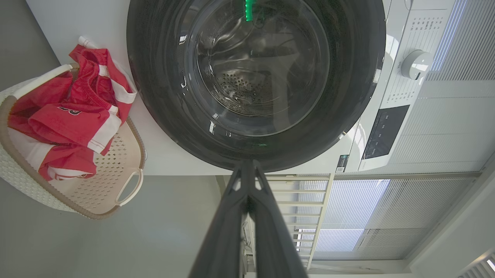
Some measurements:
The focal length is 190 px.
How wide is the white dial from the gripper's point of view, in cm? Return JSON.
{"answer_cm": 5.1}
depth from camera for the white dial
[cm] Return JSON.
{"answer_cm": 35.3}
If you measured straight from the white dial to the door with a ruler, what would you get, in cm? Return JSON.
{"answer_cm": 50.7}
